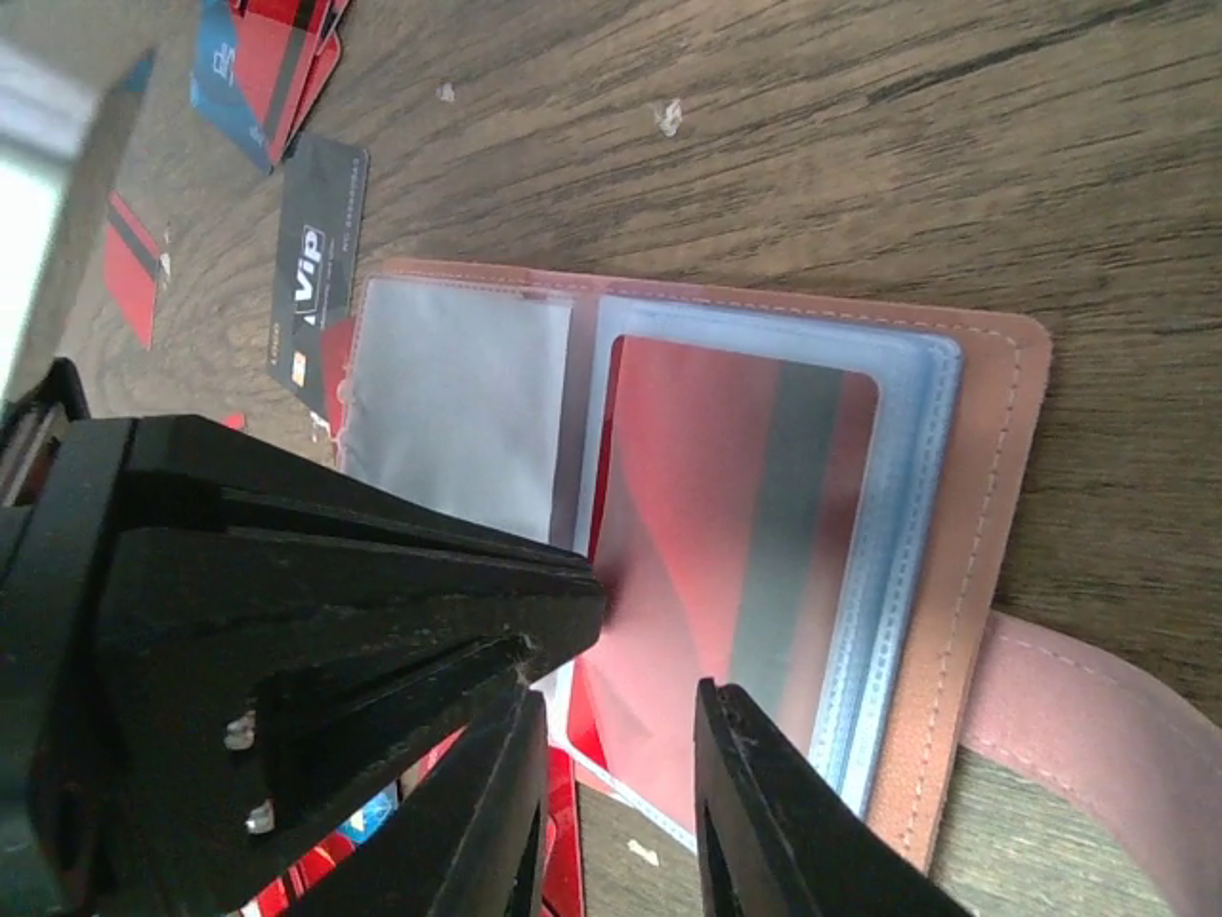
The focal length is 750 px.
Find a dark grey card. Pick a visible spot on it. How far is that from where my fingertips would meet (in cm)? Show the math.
Where the fingertips would meet: at (619, 727), depth ~ 9.5 cm
Dark grey card: at (325, 170), depth ~ 23.1 cm
Ahead = object depth - fingertip depth = 23.1 - 9.5 = 13.6 cm
Right of the fingertips ~ -8.9 cm
Down from the fingertips ~ -12.4 cm
Total distance = sqrt(ahead**2 + right**2 + down**2) = sqrt(13.6**2 + (-8.9)**2 + (-12.4)**2) = 20.4 cm
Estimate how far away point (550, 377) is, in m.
0.15
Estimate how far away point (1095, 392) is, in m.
0.10
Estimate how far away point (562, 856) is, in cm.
17.8
